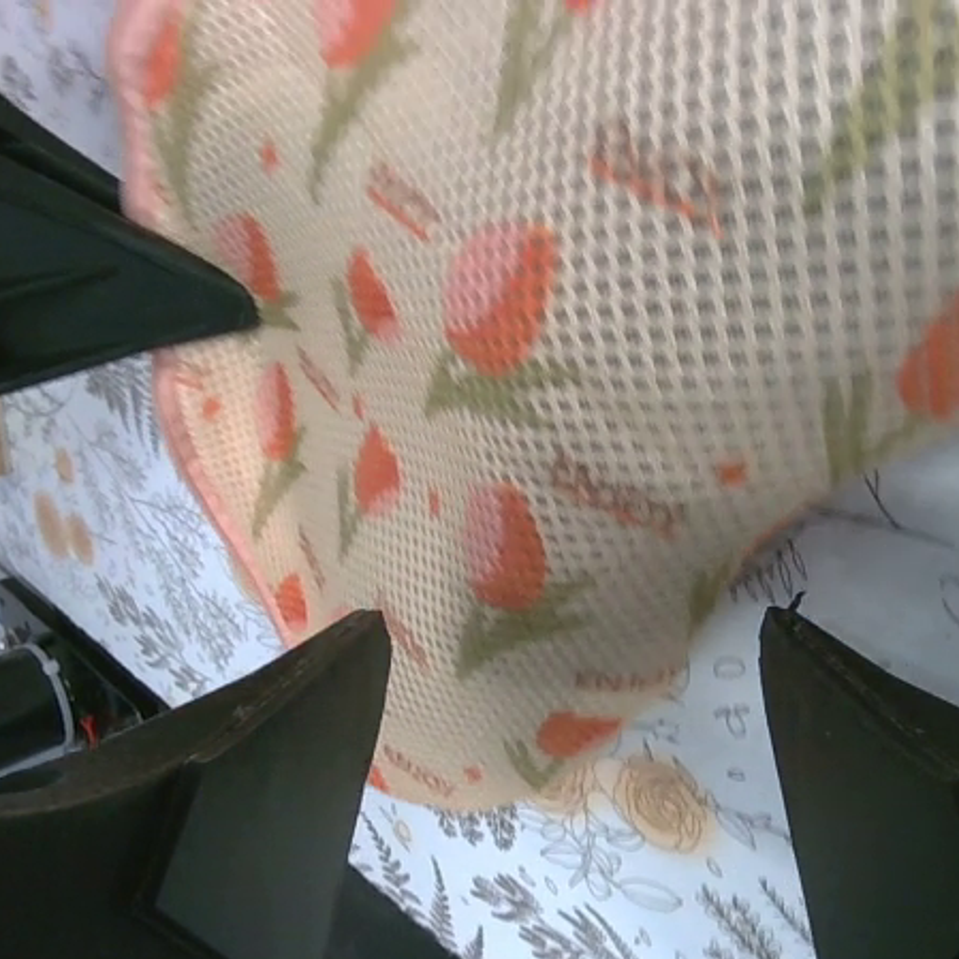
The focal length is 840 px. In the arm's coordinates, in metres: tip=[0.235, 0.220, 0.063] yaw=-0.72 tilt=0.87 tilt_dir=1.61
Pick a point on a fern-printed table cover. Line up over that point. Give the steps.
Fern-printed table cover: at (633, 895)
Spot straight below the gripper: (584, 623)
Gap right in the image ≈ -0.024 m, after correcting for the viewing angle (in raw pixels, the point is right of the landing spot)
Gap up in the image ≈ -0.105 m
Image right, in the arm's axes = (cos(yaw), sin(yaw)) = (cos(-0.72), sin(-0.72)) = (0.752, -0.659)
Image up, in the arm's axes = (-sin(yaw), cos(yaw)) = (0.659, 0.752)
Move = gap right * image right + gap up * image up = -0.024 * (0.752, -0.659) + (-0.105) * (0.659, 0.752) = (-0.087, -0.063) m
Goal = tip + move = (0.235, 0.220) + (-0.087, -0.063) = (0.148, 0.157) m
Distance to move = sqrt((-0.087)^2 + (-0.063)^2) = 0.107 m
Lined up before moving (within 0.02 m)? 0.107 >= 0.02, so no
